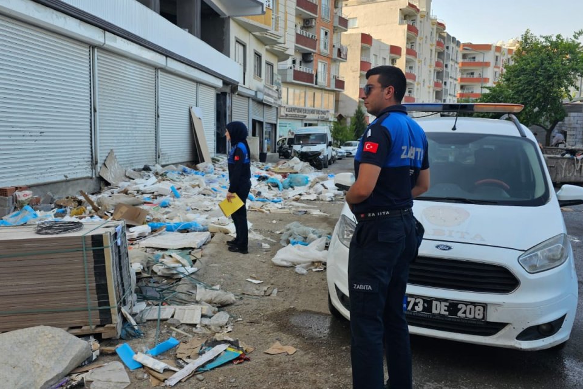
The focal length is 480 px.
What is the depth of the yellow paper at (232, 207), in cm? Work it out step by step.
Edges: (222, 212), (240, 198)
Real size ≈ 30.3 cm
Size in pixels = √((240 − 222)² + (212 − 198)²) = 23 px
Depth = focal length × real size ÷ size in pixels = 480 × 30.3 ÷ 23 = 632.3 cm
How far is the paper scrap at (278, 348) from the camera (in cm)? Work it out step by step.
Edges: (264, 350), (296, 350)
Real size ≈ 25.6 cm
Size in pixels = 296 − 264 = 32 px
Depth = focal length × real size ÷ size in pixels = 480 × 25.6 ÷ 32 = 384.0 cm
